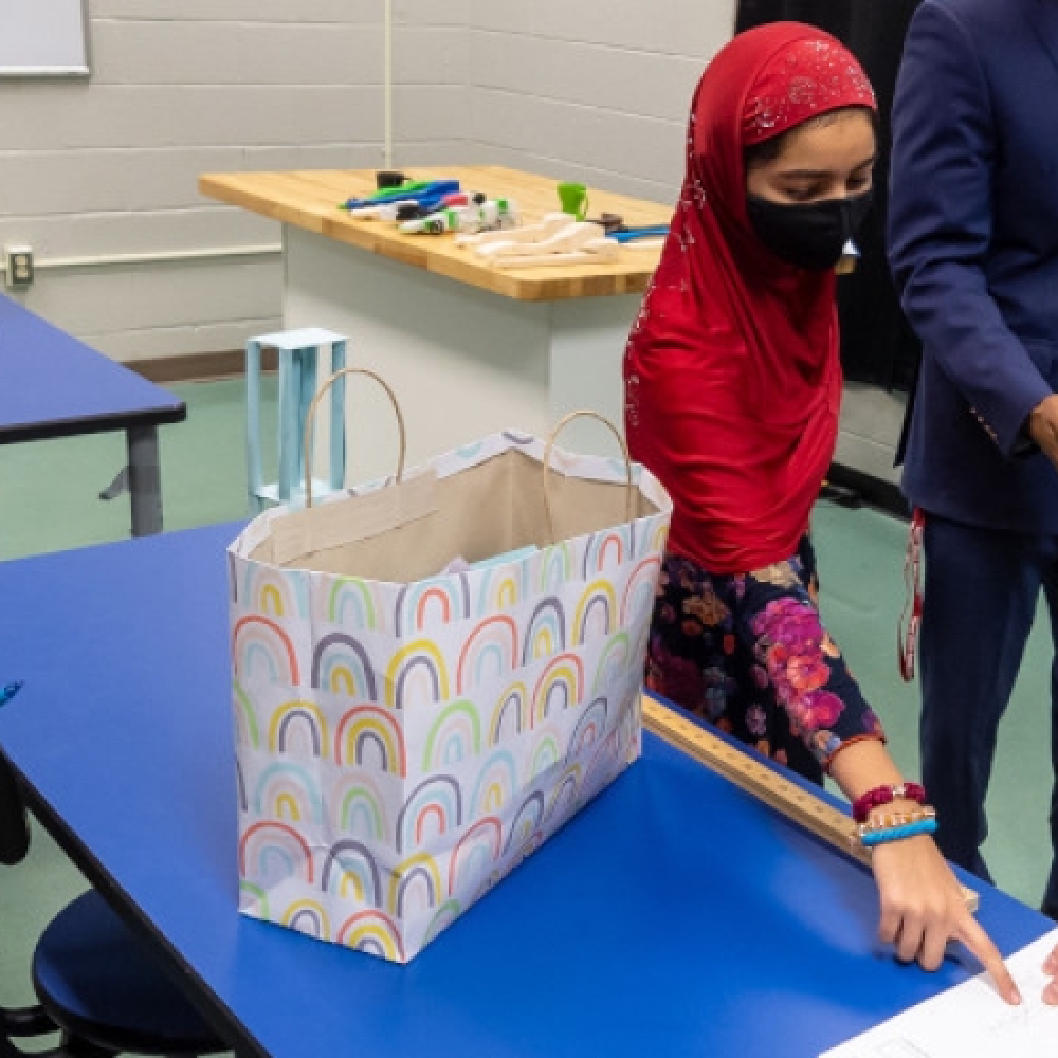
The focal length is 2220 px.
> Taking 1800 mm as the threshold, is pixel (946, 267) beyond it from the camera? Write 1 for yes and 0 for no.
1
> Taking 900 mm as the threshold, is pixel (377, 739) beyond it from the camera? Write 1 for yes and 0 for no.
1
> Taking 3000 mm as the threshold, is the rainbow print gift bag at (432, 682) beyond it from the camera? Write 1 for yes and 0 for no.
0
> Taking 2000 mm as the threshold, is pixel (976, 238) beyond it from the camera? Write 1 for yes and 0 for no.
1
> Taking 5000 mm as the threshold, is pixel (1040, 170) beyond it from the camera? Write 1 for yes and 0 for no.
0
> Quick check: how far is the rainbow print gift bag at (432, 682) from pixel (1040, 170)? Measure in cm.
118.5 cm
